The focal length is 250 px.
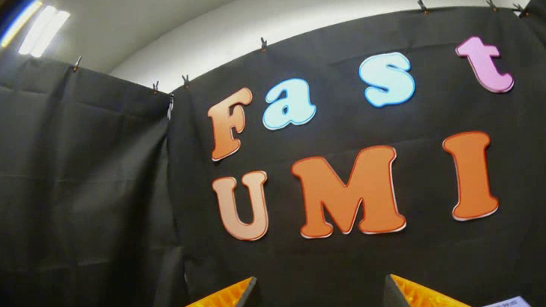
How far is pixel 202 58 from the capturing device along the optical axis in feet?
6.03

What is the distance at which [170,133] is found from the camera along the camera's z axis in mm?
1594

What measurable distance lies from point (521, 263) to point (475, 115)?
656mm

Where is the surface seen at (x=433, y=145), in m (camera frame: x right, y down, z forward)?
(0.547, -0.044, 0.724)

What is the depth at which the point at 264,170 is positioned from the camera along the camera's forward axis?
1089 mm

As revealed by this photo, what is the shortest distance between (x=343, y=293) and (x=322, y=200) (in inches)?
16.94

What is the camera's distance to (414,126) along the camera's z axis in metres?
0.78

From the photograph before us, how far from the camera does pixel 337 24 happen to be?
42.46 inches

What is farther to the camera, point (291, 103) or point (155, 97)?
point (155, 97)

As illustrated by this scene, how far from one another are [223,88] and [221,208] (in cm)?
76.6

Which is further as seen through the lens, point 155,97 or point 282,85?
point 155,97

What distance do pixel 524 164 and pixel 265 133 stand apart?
3.579 ft

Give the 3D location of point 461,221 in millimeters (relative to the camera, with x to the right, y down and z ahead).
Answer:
(616, 247, 610)

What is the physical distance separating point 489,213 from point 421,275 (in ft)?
1.14

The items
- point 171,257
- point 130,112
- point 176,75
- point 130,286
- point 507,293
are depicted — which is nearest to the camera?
point 507,293

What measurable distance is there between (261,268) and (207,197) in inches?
20.01

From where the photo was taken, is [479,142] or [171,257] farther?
[171,257]

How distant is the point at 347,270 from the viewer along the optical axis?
30.89 inches

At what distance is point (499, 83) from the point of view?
0.61m

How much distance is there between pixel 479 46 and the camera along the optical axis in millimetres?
666

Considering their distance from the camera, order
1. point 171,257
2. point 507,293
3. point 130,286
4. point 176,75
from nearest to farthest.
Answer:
1. point 507,293
2. point 130,286
3. point 171,257
4. point 176,75

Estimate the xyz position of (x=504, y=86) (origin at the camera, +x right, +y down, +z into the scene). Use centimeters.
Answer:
(84.6, -33.9, 59.4)

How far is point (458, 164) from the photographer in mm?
661
